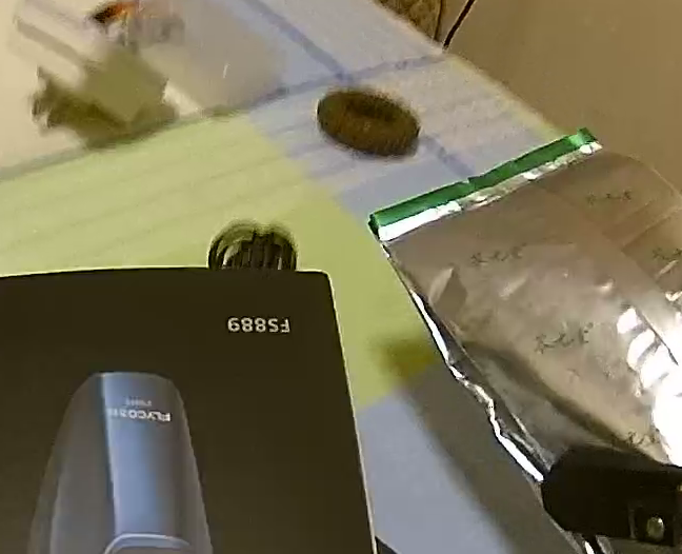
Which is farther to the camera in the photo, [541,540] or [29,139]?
[29,139]

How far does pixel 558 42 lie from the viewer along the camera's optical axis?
0.964 m

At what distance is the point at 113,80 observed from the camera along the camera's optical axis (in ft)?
1.079

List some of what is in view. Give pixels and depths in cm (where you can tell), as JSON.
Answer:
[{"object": "desk", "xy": [279, 195], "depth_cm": 35.0}, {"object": "dark ring", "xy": [368, 116]}, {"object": "bag", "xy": [616, 332]}, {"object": "black hair tie", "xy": [253, 242]}, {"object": "black box", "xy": [158, 500], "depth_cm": 11.5}, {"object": "blurred white pack", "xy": [100, 53], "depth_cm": 31.3}]

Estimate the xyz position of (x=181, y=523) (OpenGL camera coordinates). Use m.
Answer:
(-0.024, -0.037, -0.114)

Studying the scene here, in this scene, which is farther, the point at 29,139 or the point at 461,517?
the point at 29,139

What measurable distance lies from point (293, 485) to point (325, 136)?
0.940 feet

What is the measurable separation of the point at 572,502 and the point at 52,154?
0.887 feet

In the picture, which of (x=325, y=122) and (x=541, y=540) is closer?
(x=541, y=540)

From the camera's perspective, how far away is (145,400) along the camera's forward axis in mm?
126

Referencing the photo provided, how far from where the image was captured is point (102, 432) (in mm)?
120

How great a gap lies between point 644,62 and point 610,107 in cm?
8.1

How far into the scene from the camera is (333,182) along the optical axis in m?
0.366

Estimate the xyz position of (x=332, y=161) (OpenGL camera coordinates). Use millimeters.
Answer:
(-3, 55, -377)

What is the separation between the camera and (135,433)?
12.1cm

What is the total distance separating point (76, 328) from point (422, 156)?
0.286 m

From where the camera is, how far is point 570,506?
174 mm

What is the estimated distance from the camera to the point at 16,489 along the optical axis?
4.42 inches
